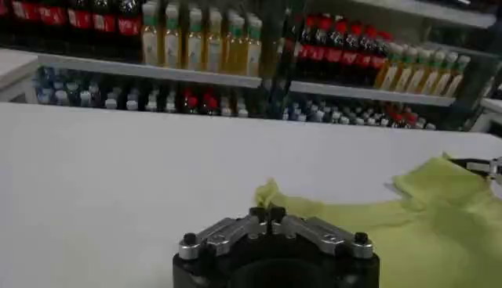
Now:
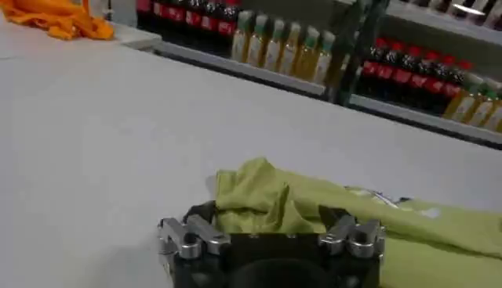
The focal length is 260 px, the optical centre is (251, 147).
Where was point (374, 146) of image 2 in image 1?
[363, 198]
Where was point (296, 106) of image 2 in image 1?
[260, 158]
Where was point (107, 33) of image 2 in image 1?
out of view
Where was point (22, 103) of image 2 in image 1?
out of view
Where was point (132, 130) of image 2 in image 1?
out of view
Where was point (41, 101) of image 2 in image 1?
out of view
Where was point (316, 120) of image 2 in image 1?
[290, 177]
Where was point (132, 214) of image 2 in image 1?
out of view
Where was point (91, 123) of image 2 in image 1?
out of view
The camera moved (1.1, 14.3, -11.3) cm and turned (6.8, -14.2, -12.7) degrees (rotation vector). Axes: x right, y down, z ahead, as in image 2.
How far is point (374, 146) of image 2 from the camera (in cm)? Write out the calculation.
In image 1: (363, 198)
Lens distortion: small
With the camera's turn undone = (363, 198) rotated by (-6.8, 14.2, 12.7) degrees = (435, 278)
Disparity in y = 278 - 146 = 132 px
Pixels from centre = 278 - 147 = 131 px
Depth = (focal length * move down - pixels from centre * move ahead) / disparity = (260 * 14.3 - 131 * (-11.3)) / 132 = (3718 - (-1480.3)) / 132 = 5198.3 / 132 = 39.4 cm
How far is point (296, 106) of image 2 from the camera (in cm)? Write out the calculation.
In image 1: (260, 158)
Lens distortion: small
With the camera's turn undone = (260, 158) rotated by (-6.8, 14.2, 12.7) degrees = (320, 199)
Disparity in y = 199 - 106 = 93 px
Pixels from centre = 199 - 147 = 52 px
Depth = (focal length * move down - pixels from centre * move ahead) / disparity = (260 * 14.3 - 52 * (-11.3)) / 93 = (3718 - (-587.6)) / 93 = 4305.6 / 93 = 46.3 cm
